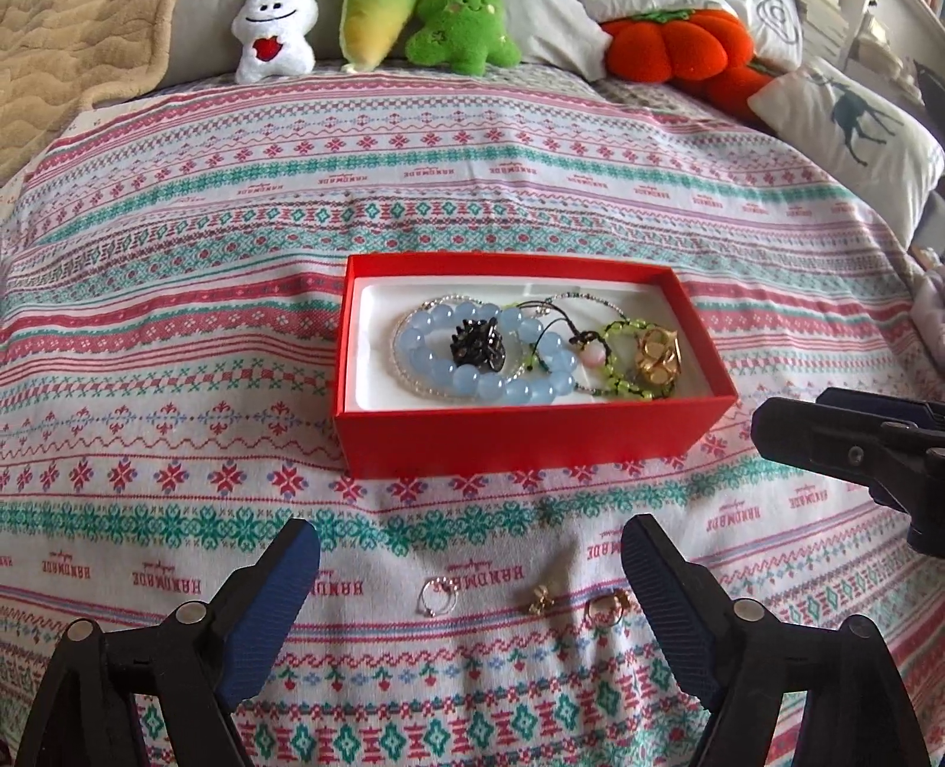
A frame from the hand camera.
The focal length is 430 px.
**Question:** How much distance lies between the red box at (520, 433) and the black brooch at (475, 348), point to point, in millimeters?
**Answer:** Just about 42 mm.

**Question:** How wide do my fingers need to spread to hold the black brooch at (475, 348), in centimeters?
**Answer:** Around 2 cm across.

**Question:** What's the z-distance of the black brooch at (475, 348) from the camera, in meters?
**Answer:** It's 0.19 m away.

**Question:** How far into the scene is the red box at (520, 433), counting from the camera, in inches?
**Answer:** Somewhere near 7 in.

